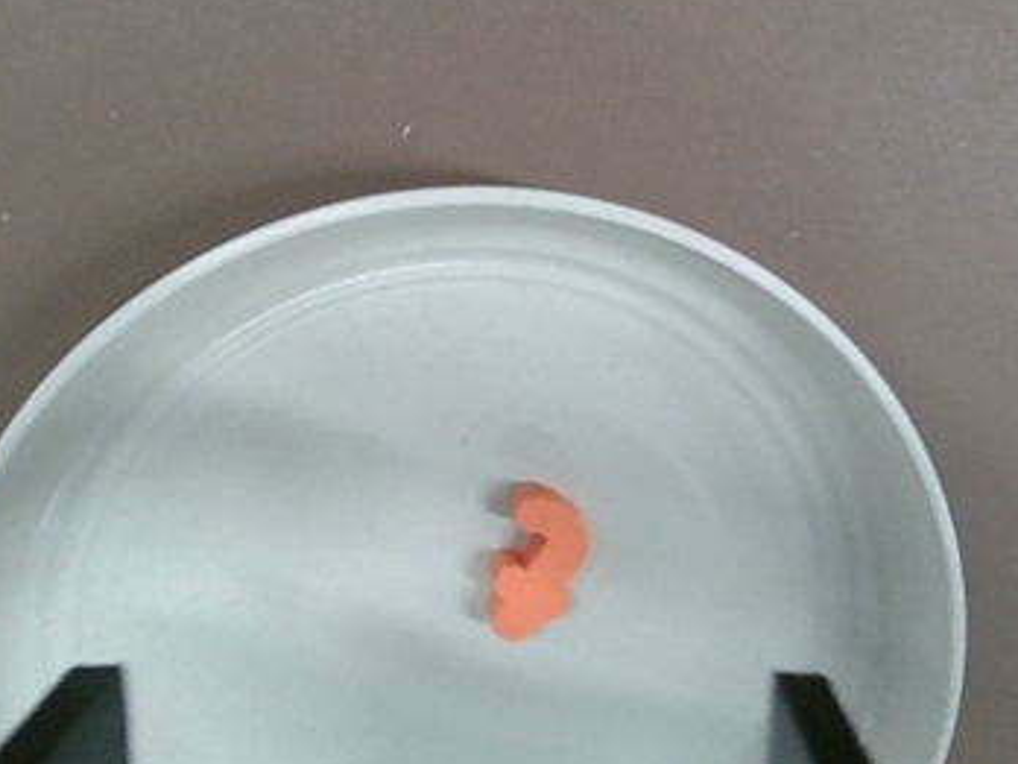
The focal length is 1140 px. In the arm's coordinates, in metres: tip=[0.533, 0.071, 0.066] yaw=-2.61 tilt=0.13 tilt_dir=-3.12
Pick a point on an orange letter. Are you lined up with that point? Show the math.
Orange letter: pixel (539, 563)
Where the gripper would land: (438, 528)
Offset right in the image ≈ 0.019 m
Offset up in the image ≈ -0.007 m
Image right, in the arm's axes = (cos(yaw), sin(yaw)) = (cos(-2.61), sin(-2.61)) = (-0.862, -0.507)
Image up, in the arm's axes = (-sin(yaw), cos(yaw)) = (0.507, -0.862)
Move = offset right · image right + offset up · image up = 0.019 · (-0.862, -0.507) + (-0.007) · (0.507, -0.862) = (-0.020, -0.004) m
Goal = tip + move = (0.533, 0.071) + (-0.020, -0.004) = (0.513, 0.067) m
Length of the move = √((-0.020)² + (-0.004)²) = 0.02040 m
Lined up (within 0.02 m)? 0.02040 ≥ 0.02, so no
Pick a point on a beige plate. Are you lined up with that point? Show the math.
Beige plate: pixel (176, 434)
Where the gripper would land: (438, 528)
Offset right in the image ≈ -0.050 m
Offset up in the image ≈ 0.024 m
Image right, in the arm's axes = (cos(yaw), sin(yaw)) = (cos(-2.61), sin(-2.61)) = (-0.862, -0.507)
Image up, in the arm's axes = (-sin(yaw), cos(yaw)) = (0.507, -0.862)
Move = offset right · image right + offset up · image up = -0.050 · (-0.862, -0.507) + 0.024 · (0.507, -0.862) = (0.055, 0.005) m
Goal = tip + move = (0.533, 0.071) + (0.055, 0.005) = (0.588, 0.076) m
Length of the move = √(0.055² + 0.005²) = 0.055 m
Lined up (within 0.02 m)? 0.055 ≥ 0.02, so no
